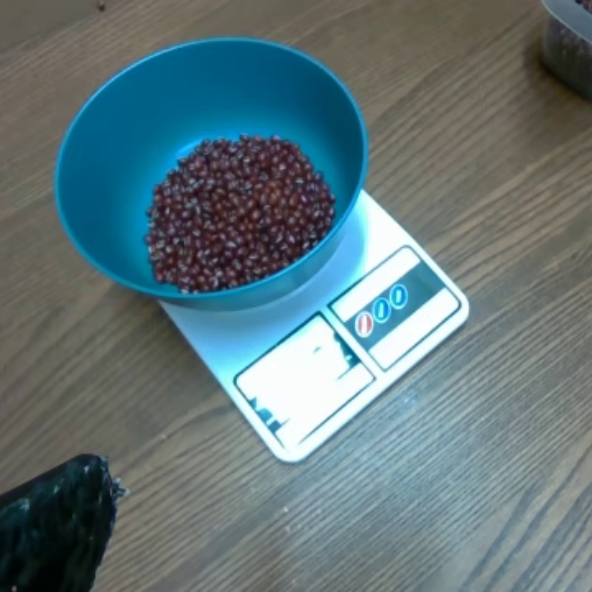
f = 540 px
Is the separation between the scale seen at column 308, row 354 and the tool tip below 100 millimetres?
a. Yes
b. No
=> b. No
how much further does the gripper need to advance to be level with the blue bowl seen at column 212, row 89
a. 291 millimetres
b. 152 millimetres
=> a. 291 millimetres
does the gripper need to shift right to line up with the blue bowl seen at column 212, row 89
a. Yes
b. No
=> b. No
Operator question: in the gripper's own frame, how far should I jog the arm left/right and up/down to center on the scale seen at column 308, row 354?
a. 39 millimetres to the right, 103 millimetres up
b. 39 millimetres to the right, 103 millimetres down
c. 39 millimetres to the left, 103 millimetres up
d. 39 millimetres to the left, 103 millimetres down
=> d. 39 millimetres to the left, 103 millimetres down
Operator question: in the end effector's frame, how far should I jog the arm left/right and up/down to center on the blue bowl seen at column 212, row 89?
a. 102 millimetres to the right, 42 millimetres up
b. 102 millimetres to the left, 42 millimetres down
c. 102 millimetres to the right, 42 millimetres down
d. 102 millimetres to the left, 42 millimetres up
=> d. 102 millimetres to the left, 42 millimetres up
